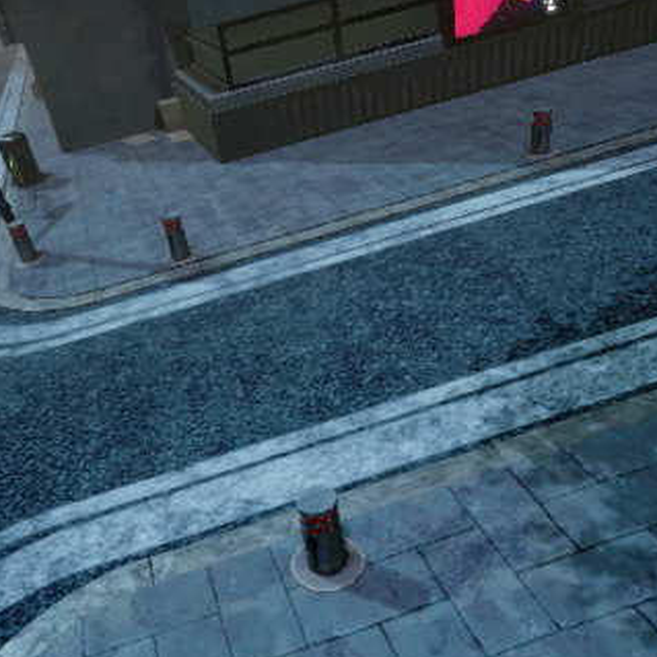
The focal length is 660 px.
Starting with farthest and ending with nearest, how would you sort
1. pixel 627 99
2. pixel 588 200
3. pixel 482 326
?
pixel 627 99 > pixel 588 200 > pixel 482 326

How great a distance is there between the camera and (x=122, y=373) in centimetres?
632

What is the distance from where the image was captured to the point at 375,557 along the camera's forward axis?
3908 millimetres

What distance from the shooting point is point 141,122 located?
15.0 metres

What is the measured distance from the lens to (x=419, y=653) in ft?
10.8

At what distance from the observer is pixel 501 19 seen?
1275cm

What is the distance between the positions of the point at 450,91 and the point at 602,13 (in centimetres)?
296

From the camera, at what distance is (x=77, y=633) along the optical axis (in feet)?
11.8

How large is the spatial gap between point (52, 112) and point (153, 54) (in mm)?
2435

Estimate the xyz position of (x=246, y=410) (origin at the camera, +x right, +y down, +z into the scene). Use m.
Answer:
(-0.71, 0.72, 5.51)

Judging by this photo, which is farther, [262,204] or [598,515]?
[262,204]

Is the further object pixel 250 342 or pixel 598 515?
pixel 250 342

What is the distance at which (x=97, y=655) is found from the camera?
11.3 ft

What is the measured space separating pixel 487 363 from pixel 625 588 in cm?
239

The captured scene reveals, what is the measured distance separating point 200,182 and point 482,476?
8.20m

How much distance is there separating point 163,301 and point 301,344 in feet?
7.00

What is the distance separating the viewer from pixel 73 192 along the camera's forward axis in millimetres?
11973

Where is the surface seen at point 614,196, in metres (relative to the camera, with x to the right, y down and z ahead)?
(3.17, -1.39, 8.25)

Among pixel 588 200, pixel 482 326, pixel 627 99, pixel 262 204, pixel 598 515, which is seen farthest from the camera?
pixel 627 99

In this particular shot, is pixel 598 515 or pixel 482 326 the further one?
pixel 482 326

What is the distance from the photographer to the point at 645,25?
13.7 meters

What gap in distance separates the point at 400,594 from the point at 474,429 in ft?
5.43

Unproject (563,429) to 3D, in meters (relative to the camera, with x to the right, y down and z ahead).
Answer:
(1.62, 0.75, 4.79)
